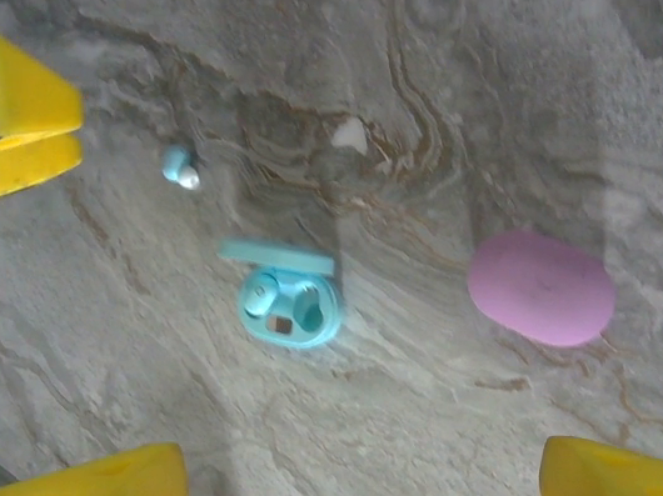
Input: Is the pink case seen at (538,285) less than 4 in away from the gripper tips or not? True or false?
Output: False.
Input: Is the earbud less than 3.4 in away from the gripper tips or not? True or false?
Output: False.
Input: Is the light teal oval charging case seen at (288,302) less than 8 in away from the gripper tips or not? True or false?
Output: True.
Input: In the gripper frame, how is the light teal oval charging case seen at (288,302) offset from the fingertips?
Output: Left by 1.4 in, down by 1.8 in, forward by 6.0 in.
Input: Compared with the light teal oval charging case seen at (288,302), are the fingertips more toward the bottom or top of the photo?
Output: Bottom.
